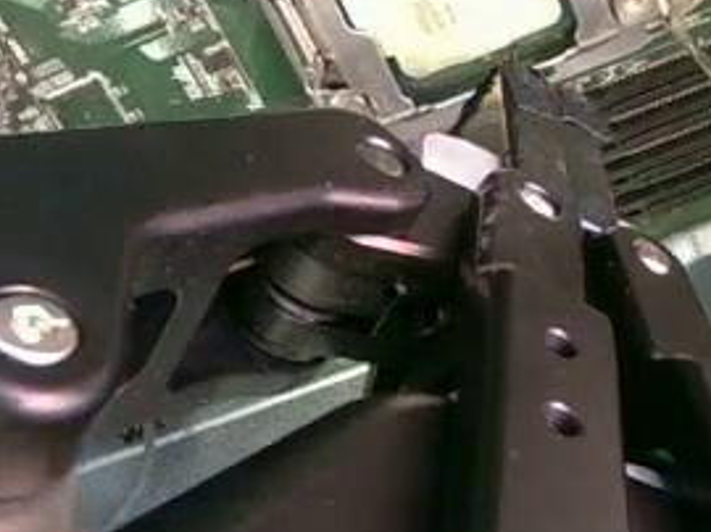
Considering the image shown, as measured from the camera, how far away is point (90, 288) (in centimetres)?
7.7

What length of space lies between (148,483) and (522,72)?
0.569 feet

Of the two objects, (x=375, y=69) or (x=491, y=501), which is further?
(x=375, y=69)

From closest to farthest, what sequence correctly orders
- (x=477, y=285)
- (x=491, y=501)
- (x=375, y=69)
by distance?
(x=491, y=501)
(x=477, y=285)
(x=375, y=69)

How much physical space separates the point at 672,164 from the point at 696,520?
0.570 feet

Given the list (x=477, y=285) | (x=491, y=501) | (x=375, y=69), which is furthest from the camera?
(x=375, y=69)

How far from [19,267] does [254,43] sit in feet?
0.553

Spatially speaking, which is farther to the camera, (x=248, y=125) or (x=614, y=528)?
(x=248, y=125)

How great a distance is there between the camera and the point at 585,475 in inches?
3.06

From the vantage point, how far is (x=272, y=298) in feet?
0.353

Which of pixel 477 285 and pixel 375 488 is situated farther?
pixel 477 285

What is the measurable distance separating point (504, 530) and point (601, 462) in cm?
1.4

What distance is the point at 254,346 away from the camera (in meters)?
0.108

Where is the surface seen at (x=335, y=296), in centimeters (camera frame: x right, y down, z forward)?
(-0.2, 0.3, 10.9)

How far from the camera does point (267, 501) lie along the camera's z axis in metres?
0.073

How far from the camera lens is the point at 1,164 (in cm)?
8.5

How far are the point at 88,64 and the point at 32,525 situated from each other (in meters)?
0.184

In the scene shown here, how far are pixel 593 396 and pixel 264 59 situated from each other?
16.8cm

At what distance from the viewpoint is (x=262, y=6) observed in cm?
22.8

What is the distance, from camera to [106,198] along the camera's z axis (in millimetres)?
86

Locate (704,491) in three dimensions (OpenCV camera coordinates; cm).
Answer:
(3.0, 1.9, 8.8)

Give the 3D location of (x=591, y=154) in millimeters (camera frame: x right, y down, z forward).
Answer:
(33, -16, 143)

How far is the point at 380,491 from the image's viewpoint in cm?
7.8
